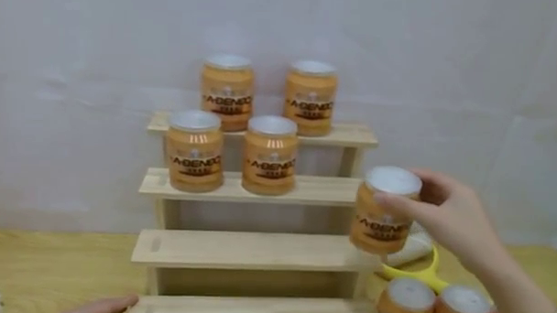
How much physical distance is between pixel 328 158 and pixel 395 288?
239 millimetres

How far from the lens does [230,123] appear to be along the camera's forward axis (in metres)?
0.564

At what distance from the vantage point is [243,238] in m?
0.547

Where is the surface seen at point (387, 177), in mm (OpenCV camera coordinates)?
(111, 24, 453)

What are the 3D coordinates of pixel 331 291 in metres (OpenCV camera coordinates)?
(0.078, 0.219, 0.636)

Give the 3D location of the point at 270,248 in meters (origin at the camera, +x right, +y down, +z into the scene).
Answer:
(-0.010, 0.124, 0.536)

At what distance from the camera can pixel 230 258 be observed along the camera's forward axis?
0.522 meters

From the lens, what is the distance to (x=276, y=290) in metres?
0.639

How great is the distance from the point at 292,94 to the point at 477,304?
0.361 meters

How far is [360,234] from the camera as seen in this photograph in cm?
46.8

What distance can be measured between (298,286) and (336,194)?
7.23 inches

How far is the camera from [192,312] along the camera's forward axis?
0.503m

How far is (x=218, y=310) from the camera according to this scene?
1.672 ft

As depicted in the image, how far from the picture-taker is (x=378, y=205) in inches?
17.23

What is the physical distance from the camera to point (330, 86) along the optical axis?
1.854 ft

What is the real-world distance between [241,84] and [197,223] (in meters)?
0.282

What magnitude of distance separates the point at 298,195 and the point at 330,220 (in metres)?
0.196
